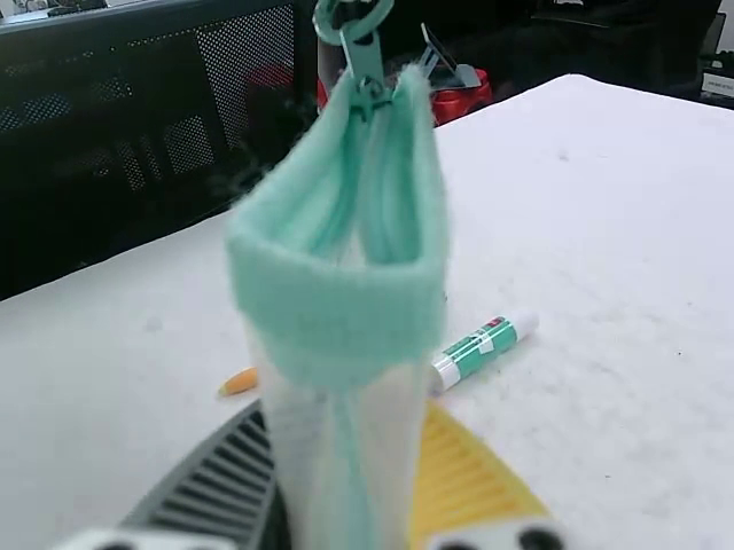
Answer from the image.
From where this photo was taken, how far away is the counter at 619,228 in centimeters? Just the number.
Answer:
41
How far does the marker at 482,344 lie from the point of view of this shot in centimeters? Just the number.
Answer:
31
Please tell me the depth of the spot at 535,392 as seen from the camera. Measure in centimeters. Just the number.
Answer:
29
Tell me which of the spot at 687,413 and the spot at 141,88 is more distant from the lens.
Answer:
spot at 141,88
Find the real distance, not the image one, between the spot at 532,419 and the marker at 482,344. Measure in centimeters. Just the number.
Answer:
5
